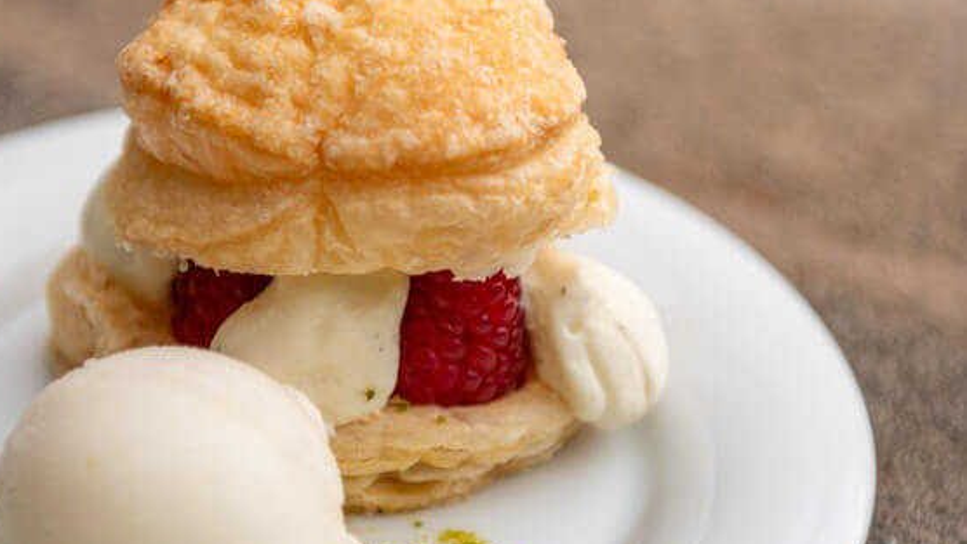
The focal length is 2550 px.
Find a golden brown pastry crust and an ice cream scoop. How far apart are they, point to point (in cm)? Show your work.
Golden brown pastry crust: at (366, 445), depth ≈ 38.0 cm
Ice cream scoop: at (174, 517), depth ≈ 34.3 cm
Offset across the image ≈ 2.6 cm
Depth offset = 38.0 - 34.3 = 3.7 cm
Distance = sqrt(offset across the image^2 + depth offset^2) = sqrt(2.6^2 + 3.7^2) = 4.5 cm
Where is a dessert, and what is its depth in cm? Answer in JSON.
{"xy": [362, 202], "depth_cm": 36.5}
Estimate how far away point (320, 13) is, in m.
0.369
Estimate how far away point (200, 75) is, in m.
0.370
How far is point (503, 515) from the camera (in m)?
0.386
